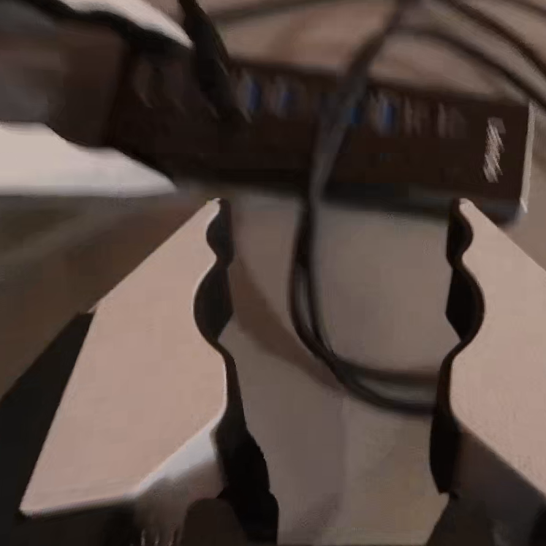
- Along the viewing direction, how far away is the plug @ <217, 65>? Give it in inches. A rough figure will do. Number only.
= 7
- Estimate depth: the hub @ <415, 163>. Give it in inches. A rough figure will do. Number only.
= 7
- Along the camera's depth axis, how much farther is the surface at <241, 200> than the surface at <119, 415>? Give it in inches. A rough figure will do. Number only.
= 5
